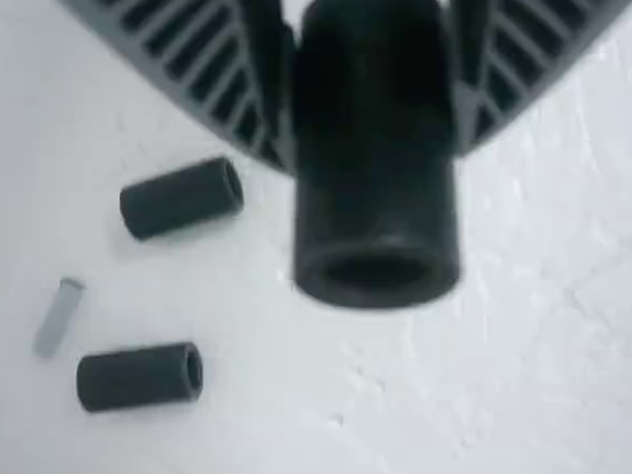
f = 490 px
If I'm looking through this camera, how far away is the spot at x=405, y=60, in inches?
That's 4.5 inches.
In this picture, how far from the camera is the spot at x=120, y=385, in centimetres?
Approximately 28.4 centimetres.
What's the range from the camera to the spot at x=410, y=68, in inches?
Looks like 4.5 inches.
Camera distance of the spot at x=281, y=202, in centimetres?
30.5 centimetres from the camera.
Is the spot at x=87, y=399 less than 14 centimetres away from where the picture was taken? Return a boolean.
false
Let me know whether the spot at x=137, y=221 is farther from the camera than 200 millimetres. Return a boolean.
true
